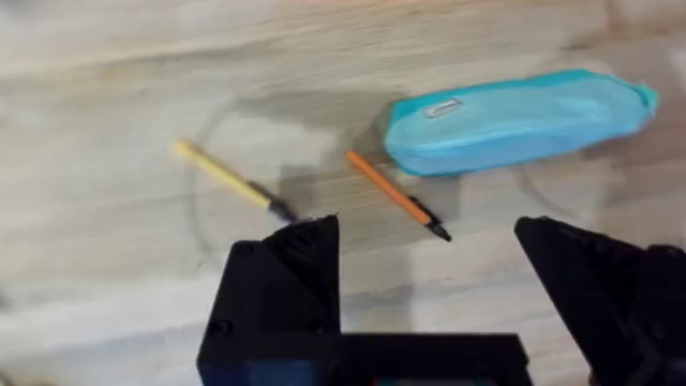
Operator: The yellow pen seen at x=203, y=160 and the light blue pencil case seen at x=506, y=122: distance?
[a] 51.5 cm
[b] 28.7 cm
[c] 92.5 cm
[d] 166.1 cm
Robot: b
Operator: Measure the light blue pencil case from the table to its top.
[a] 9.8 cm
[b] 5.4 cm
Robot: a
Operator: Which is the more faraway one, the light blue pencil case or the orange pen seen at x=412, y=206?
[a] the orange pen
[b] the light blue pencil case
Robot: a
